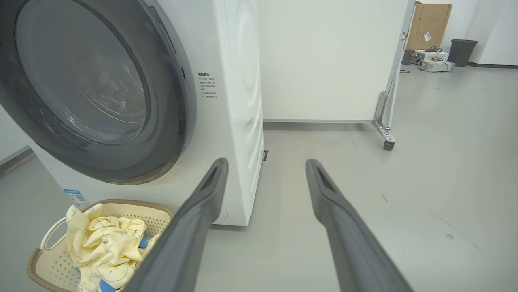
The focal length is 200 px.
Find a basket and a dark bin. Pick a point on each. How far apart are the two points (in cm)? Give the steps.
Basket: pixel (53, 272), depth ≈ 38.4 cm
Dark bin: pixel (463, 46), depth ≈ 201.9 cm
Offset in the image plane ≈ 293.9 cm
Depth offset = 201.9 - 38.4 = 163.5 cm
Distance = √(offset in the image plane² + depth offset²) = √(293.9² + 163.5²) = 336.3 cm
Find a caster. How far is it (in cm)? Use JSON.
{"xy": [389, 144], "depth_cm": 82.5}
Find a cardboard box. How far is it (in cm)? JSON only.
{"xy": [430, 13], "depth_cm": 204.0}
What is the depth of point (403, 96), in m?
1.378
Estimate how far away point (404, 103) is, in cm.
127.4
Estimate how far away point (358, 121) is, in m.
0.943
